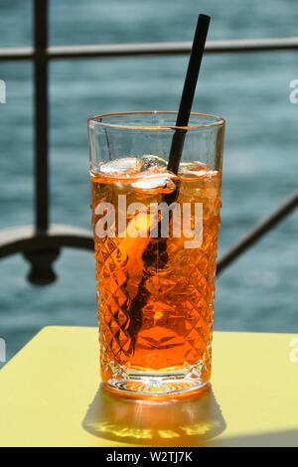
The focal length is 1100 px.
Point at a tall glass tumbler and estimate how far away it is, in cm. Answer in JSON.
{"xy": [156, 248], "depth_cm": 59.8}
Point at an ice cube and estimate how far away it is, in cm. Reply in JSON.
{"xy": [154, 184], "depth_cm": 59.2}
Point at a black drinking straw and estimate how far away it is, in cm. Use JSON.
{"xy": [175, 158], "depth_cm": 58.8}
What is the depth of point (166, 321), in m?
0.596
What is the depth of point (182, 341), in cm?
60.3
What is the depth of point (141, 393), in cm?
60.1
